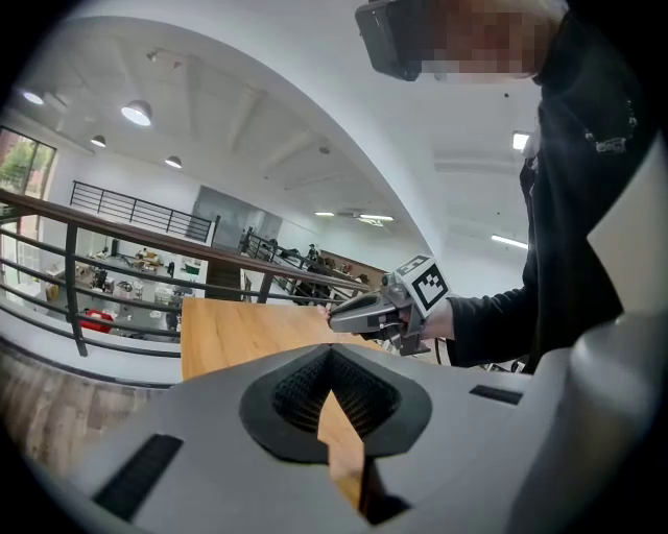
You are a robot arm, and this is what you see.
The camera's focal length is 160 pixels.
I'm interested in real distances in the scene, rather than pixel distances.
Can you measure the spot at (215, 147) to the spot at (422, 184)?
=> About 17.5ft
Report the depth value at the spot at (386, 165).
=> About 4.3ft
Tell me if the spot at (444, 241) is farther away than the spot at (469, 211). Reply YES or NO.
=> YES
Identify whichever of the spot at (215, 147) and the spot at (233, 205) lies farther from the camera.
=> The spot at (233, 205)
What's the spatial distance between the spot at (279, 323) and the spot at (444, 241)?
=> About 14.3ft
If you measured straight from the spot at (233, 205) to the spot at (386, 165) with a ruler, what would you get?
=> About 16.8ft
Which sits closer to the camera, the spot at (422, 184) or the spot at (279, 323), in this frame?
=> The spot at (279, 323)
